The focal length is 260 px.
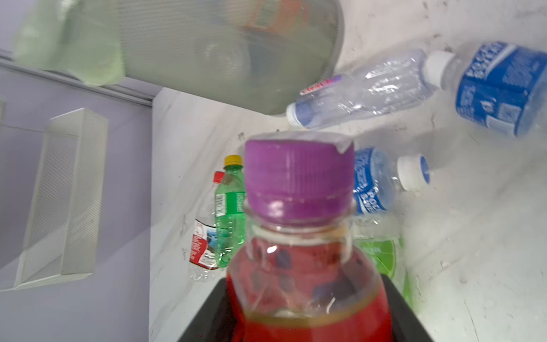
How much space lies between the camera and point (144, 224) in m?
0.782

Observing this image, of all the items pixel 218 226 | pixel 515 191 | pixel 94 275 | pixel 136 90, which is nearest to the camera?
pixel 515 191

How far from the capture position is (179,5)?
0.697ft

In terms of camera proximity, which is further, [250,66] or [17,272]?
[17,272]

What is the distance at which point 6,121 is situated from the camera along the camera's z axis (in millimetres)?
652

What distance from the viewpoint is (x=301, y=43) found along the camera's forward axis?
0.304 m

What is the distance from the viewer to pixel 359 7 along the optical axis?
0.334 meters

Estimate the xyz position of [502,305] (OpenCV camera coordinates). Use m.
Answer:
(0.192, 0.105, 0.212)

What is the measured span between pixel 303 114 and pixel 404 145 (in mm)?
128

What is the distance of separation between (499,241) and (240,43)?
295 millimetres

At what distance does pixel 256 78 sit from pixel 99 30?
0.154 m

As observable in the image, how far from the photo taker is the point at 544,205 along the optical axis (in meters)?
0.194

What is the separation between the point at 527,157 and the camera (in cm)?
20.1

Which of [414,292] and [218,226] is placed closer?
[414,292]

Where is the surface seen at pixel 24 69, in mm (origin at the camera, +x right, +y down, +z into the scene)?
(-610, -238, 697)

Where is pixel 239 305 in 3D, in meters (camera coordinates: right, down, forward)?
(-0.009, 0.034, 0.079)

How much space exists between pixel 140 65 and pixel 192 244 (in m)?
0.322

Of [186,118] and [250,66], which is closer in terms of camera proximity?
[250,66]

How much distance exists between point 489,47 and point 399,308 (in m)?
0.213

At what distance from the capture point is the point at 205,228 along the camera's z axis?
47.6 centimetres

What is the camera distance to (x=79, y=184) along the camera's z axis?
579 millimetres

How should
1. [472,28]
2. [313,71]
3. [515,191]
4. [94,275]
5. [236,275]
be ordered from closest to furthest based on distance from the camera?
[236,275], [515,191], [472,28], [313,71], [94,275]

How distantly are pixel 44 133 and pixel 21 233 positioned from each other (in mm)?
214
